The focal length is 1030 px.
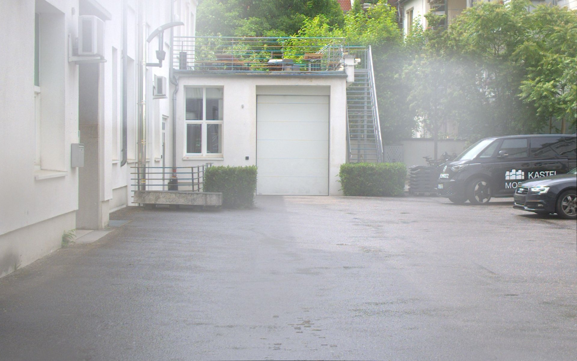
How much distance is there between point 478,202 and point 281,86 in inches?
388

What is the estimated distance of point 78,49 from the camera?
1381 centimetres

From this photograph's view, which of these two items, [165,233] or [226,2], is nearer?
[165,233]

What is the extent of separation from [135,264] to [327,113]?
74.9 ft

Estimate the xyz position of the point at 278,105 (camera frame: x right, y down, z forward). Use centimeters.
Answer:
(-26, -238, 3447)

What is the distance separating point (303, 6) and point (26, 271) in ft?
180

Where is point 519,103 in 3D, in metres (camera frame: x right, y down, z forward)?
(9.35, -2.95, 41.36)

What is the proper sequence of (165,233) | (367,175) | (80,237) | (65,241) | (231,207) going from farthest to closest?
(367,175) → (231,207) → (165,233) → (80,237) → (65,241)

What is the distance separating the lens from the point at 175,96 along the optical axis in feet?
107

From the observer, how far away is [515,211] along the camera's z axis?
75.4 feet

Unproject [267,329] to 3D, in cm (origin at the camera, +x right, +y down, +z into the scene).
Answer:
(-15, 117, 796)

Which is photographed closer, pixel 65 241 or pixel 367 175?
pixel 65 241

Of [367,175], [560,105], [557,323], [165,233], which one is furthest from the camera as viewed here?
[560,105]

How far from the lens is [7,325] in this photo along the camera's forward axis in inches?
314

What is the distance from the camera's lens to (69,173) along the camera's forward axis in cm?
1343

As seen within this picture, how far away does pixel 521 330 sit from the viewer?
809 centimetres

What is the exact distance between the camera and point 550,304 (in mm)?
9446

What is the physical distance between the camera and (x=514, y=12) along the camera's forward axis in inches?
1570

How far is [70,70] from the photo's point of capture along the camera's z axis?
1367 centimetres

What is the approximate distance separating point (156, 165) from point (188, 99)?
6.69 m

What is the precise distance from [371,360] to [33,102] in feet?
20.3

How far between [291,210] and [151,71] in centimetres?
563

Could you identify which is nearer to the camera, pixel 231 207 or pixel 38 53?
pixel 38 53
